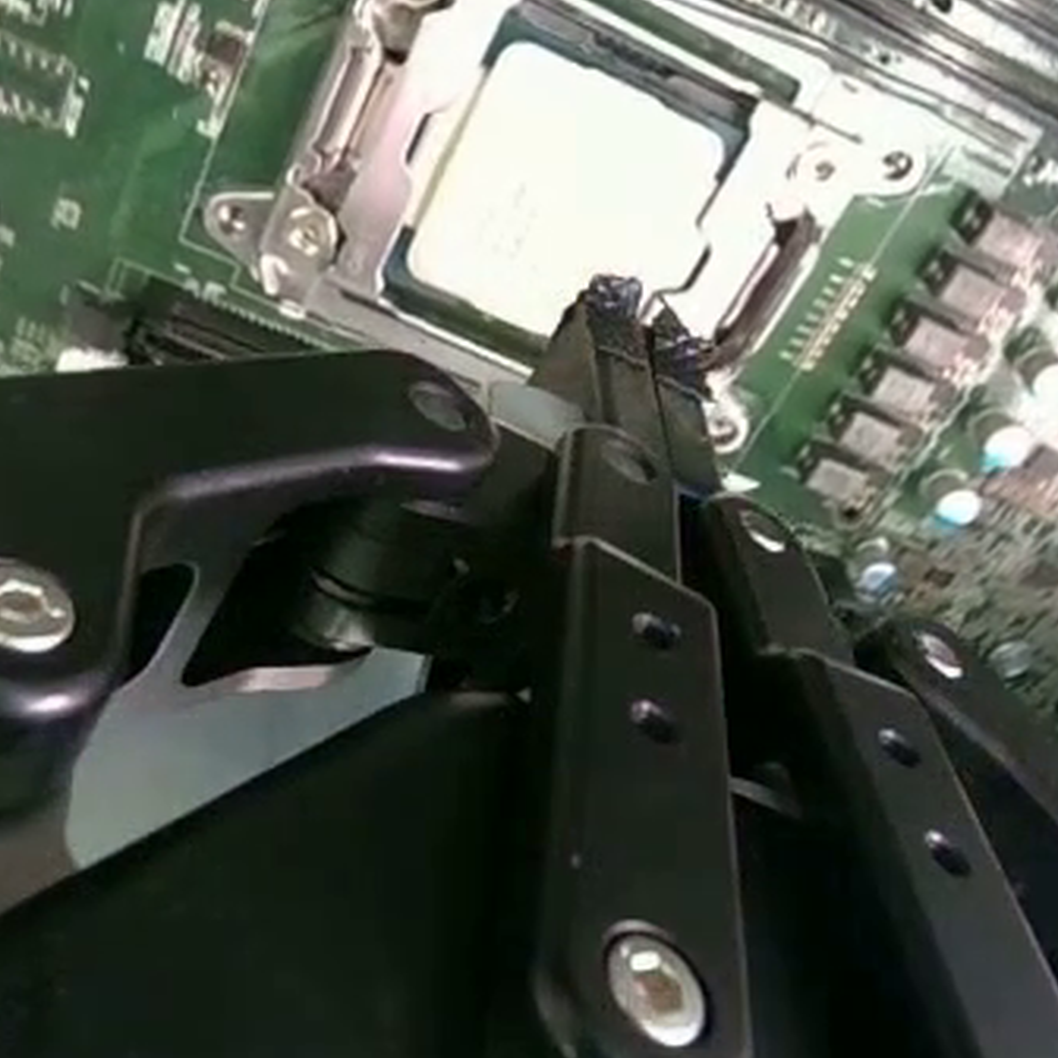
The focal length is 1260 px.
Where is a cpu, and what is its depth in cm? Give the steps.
Location: (558, 184)
Edge pixels: (453, 149), (694, 264)
Size in the image = √((694 − 453)² + (264 − 149)²) = 267 px
True size ≈ 4.3 cm
Distance = focal length × true size / size in the image = 1260 × 4.3 / 267 = 20.3 cm
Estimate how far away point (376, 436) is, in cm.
10.3
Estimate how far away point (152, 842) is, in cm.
6.8
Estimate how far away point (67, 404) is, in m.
0.088
